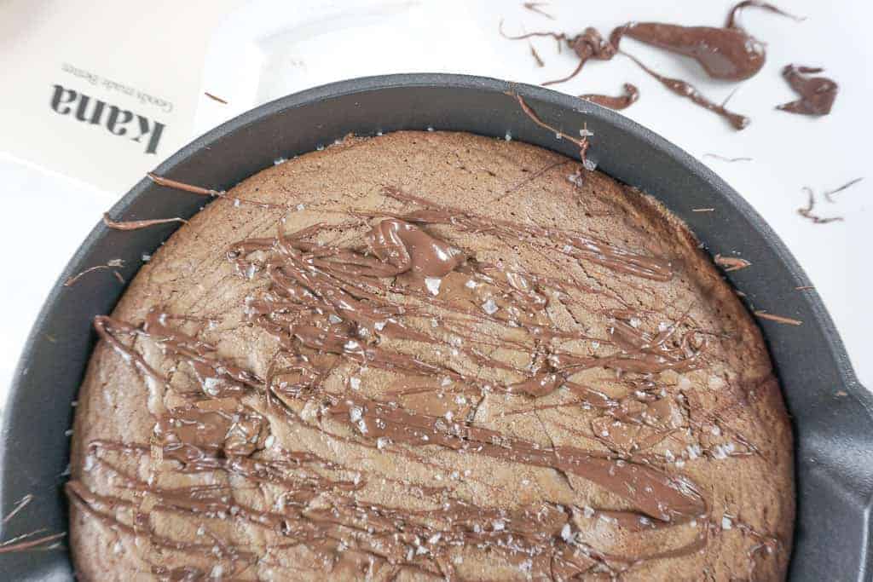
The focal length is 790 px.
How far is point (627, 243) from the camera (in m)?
0.209
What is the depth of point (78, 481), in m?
0.206
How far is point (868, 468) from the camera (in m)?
0.185
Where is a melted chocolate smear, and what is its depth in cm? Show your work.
Position in the image: (695, 96)
Endpoints: (623, 53), (748, 125)
Apparent size = sqrt((748 - 623)^2 + (125 - 53)^2) = 144 px
True size: about 4.8 cm
Depth = focal length * true size / apparent size = 790 * 4.8 / 144 = 26.3 cm
